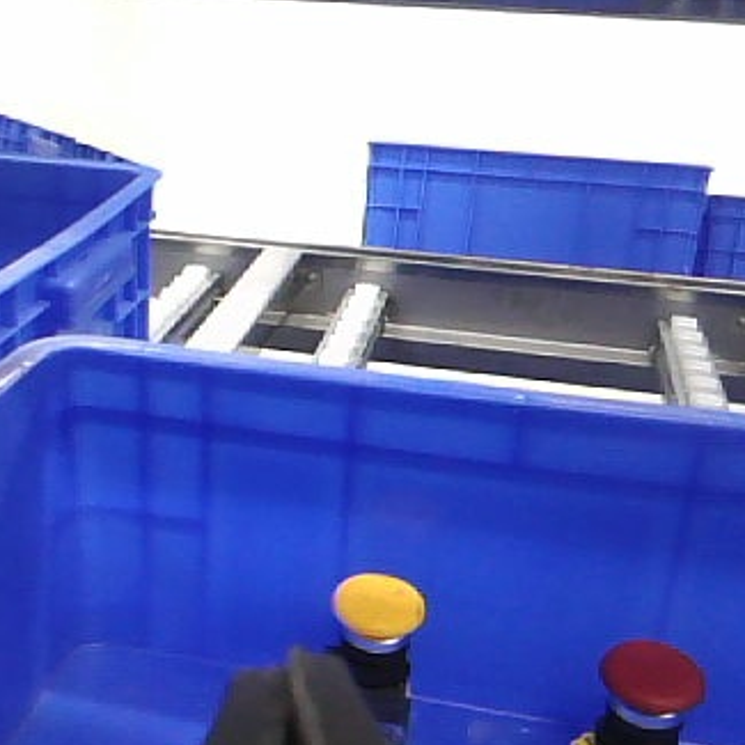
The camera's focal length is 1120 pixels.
If I'm looking into the lens and want the red button at pixel (654,677) moved next to the yellow button at pixel (374,604), do I move it to my left or right?
Right.
Compared with the yellow button at pixel (374,604), which side edge of the frame is the red button at pixel (654,677) farther from, right or left?
Left.
